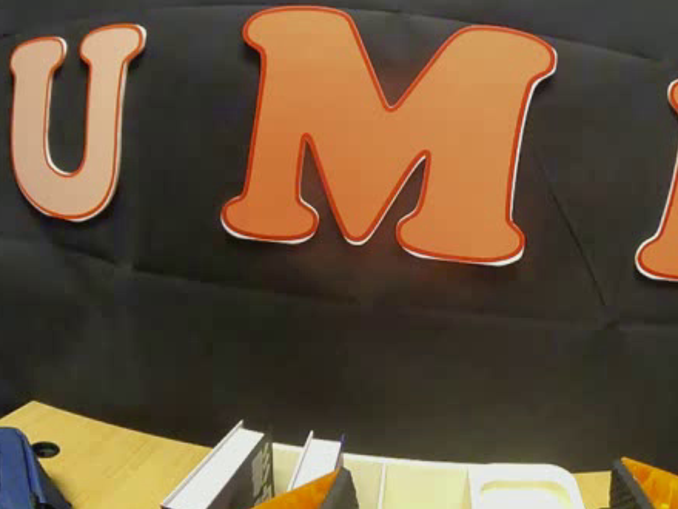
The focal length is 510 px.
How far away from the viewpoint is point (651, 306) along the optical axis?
523 mm

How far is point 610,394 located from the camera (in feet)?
1.867

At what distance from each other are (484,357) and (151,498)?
0.520 meters

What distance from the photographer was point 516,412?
1.983 feet

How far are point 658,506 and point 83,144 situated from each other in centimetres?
71.1

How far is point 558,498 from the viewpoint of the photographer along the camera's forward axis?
0.362m

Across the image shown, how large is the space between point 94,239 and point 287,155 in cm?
31.8

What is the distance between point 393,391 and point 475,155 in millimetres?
353

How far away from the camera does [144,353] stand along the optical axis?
2.236ft

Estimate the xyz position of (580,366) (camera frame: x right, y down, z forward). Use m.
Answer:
(0.303, 0.166, 0.564)

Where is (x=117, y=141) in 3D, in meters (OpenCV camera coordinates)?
(-0.299, -0.162, 0.590)

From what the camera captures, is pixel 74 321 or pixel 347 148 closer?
pixel 347 148

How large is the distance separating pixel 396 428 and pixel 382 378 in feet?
0.308

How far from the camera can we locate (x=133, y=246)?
0.630m

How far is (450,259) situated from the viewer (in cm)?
55.1

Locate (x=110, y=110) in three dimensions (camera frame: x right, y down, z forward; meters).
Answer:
(-0.314, -0.208, 0.580)

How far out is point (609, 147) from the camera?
487 mm

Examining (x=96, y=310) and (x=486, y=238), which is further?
(x=96, y=310)

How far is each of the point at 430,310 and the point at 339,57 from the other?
0.349m

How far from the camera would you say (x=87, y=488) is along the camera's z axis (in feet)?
1.897

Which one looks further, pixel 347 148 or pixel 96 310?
pixel 96 310
